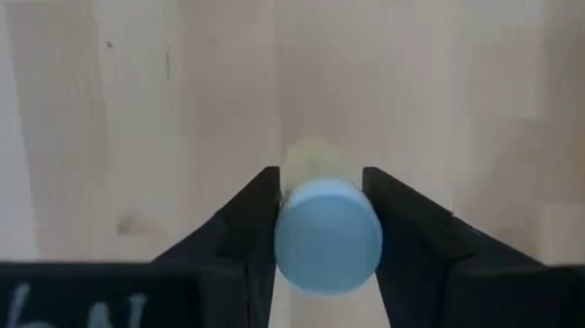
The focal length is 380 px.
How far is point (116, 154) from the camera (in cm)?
20.2
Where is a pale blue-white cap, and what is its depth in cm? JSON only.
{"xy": [328, 236], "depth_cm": 8.5}
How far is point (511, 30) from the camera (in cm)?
19.1
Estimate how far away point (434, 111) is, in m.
0.197
